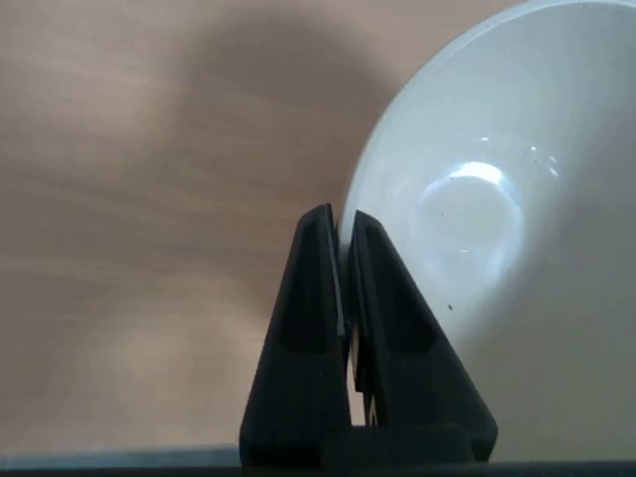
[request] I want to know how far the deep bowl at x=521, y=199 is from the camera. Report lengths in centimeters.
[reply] 16.9
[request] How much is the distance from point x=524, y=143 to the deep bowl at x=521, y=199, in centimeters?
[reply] 2.3
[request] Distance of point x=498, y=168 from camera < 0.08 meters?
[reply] No.
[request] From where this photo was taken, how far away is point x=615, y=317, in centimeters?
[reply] 15.7
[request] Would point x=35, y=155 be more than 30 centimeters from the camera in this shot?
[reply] No.
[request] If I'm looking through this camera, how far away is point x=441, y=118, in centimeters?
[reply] 13.9
